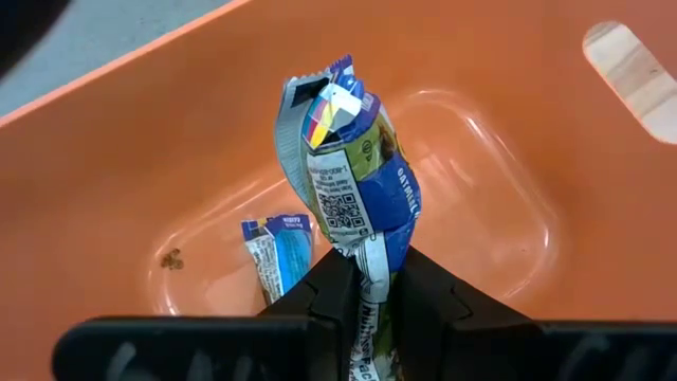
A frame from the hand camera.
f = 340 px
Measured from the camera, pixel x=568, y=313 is 18.6 centimetres away.
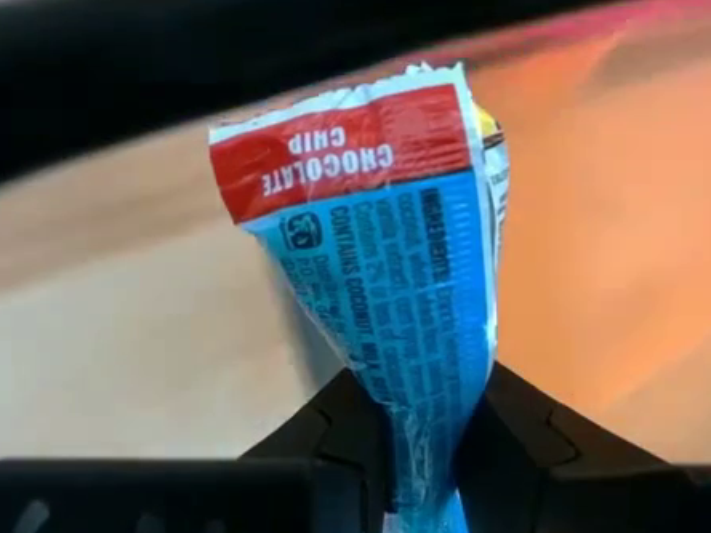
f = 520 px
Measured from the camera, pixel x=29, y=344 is 13.5 centimetres away.
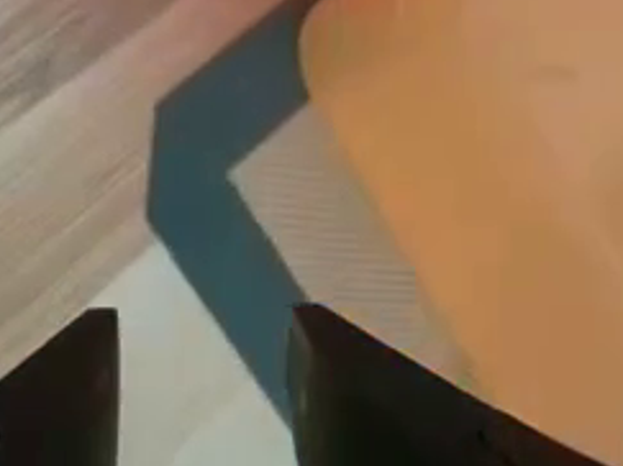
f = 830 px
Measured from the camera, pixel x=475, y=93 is 28.7 centimetres away.
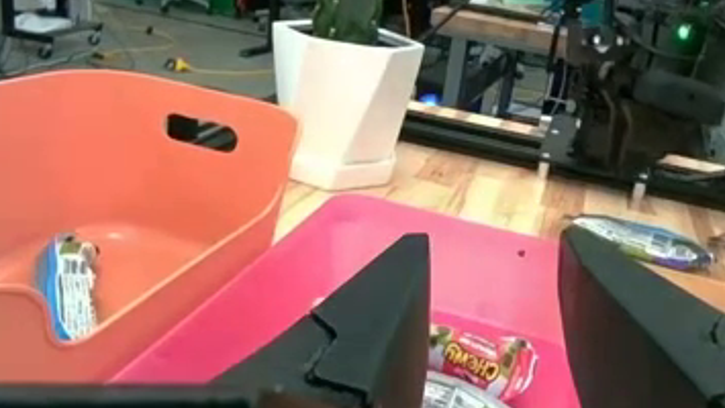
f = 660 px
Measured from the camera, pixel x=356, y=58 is 61.6 centimetres away.
